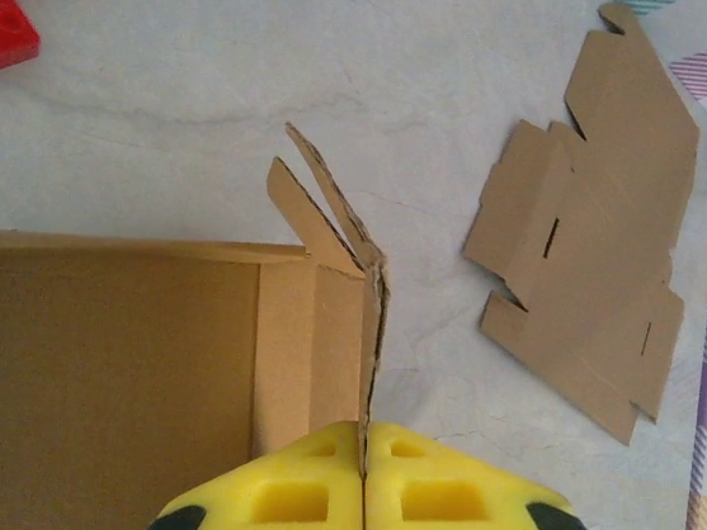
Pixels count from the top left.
Prompt: More than 4 inches between the camera and pixel (244, 83)? Reply YES or NO.
Response: YES

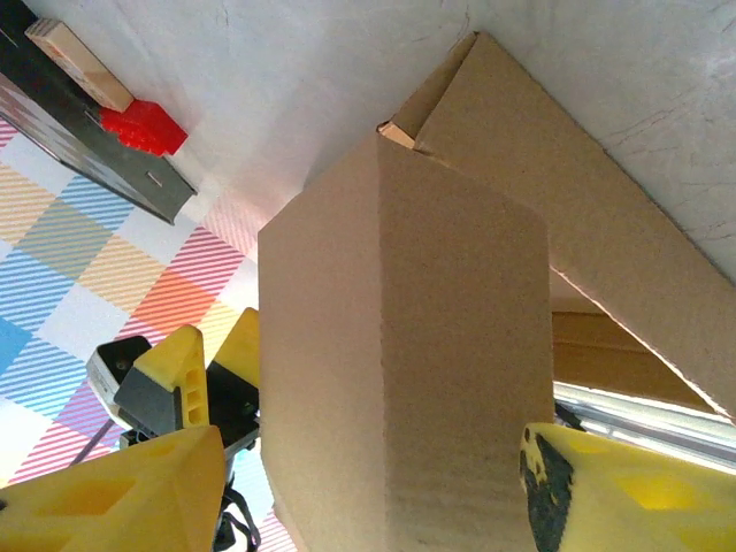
Prompt: More than 3 inches between the camera and pixel (447, 193)? Reply YES or NO.
Response: YES

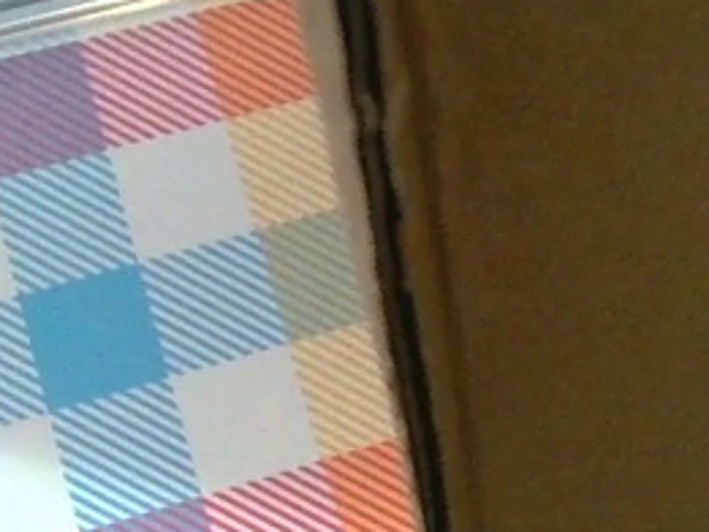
Prompt: More than 20 inches between the camera and pixel (120, 449)? Reply YES or NO.
Response: YES

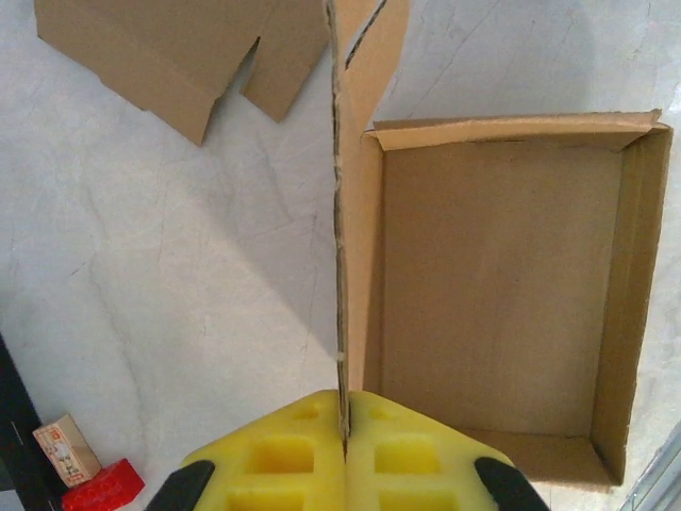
Prompt: More than 20 inches between the camera and pixel (97, 208)? Reply YES or NO.
Response: NO

